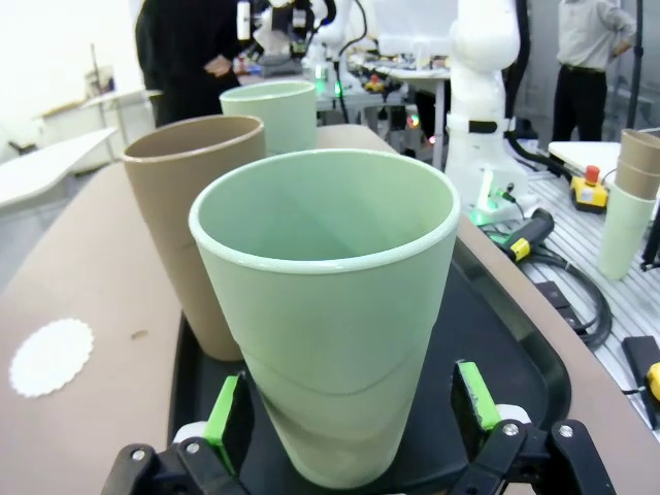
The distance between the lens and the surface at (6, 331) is 293 mm.
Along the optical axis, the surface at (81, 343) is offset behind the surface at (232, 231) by 140 mm.
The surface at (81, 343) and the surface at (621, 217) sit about 720 mm from each other.
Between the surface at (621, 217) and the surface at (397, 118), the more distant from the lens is the surface at (397, 118).
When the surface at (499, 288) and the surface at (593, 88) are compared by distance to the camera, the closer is the surface at (499, 288).
